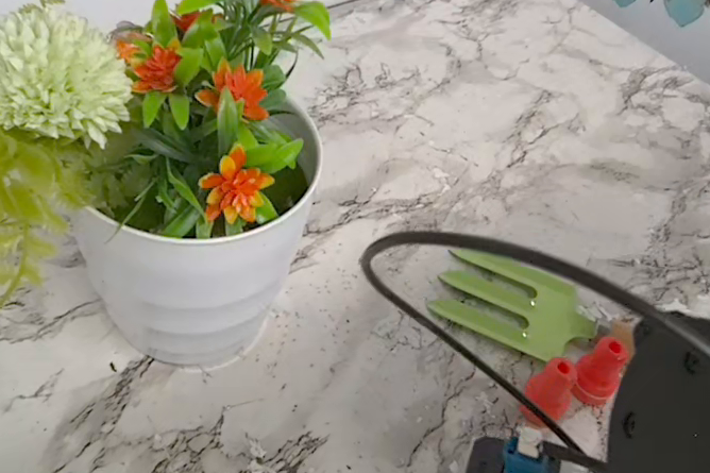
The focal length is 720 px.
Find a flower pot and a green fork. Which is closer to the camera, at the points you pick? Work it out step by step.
Flower pot: pixel (187, 292), depth ≈ 33.8 cm
Green fork: pixel (527, 315), depth ≈ 46.2 cm
Depths: 33.8 < 46.2
Answer: flower pot
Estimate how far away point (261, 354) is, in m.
0.415
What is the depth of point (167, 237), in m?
0.305
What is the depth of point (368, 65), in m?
0.628
